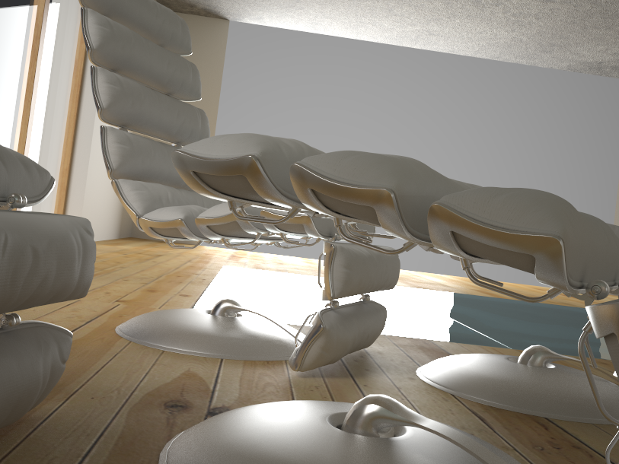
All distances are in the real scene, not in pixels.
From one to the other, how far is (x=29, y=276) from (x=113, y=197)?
547 cm

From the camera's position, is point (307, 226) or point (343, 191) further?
point (307, 226)

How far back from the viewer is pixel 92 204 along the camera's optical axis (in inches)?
211

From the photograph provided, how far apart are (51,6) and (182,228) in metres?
3.26

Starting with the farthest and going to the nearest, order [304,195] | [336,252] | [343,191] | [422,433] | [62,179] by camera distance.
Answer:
[62,179] > [336,252] > [422,433] > [304,195] > [343,191]

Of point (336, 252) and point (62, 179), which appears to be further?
point (62, 179)

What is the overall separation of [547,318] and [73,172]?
11.4 feet

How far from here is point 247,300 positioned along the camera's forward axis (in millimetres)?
2802

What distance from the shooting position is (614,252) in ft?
2.87

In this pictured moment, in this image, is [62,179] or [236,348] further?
[62,179]

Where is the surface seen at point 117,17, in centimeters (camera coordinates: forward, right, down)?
(189, -54, -61)

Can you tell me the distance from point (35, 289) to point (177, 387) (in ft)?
1.70

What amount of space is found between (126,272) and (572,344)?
206 cm

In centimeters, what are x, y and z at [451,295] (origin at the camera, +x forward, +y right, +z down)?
(447, 94, 42)

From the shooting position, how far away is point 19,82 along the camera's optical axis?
12.7 ft

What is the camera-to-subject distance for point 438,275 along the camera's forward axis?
707 centimetres

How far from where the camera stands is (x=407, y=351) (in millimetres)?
2005

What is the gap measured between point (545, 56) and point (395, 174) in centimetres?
710

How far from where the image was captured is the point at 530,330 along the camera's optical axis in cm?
297

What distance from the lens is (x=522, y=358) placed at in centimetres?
165

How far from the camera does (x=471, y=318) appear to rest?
318 centimetres

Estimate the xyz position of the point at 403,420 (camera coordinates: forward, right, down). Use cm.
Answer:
(90, 12, 25)

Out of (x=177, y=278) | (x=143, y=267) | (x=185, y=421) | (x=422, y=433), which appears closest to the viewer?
(x=422, y=433)
